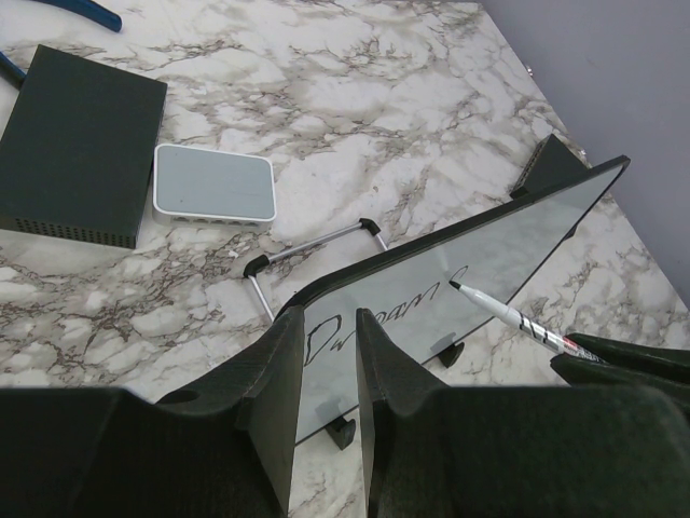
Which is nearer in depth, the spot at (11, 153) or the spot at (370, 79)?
The spot at (11, 153) is nearer.
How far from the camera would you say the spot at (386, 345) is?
Approximately 10.6 cm.
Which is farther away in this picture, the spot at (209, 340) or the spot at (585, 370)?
My answer is the spot at (209, 340).
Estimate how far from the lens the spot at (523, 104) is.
Its depth is about 69.7 cm.
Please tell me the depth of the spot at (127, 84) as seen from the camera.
The camera is 36.3 cm from the spot at (127, 84).
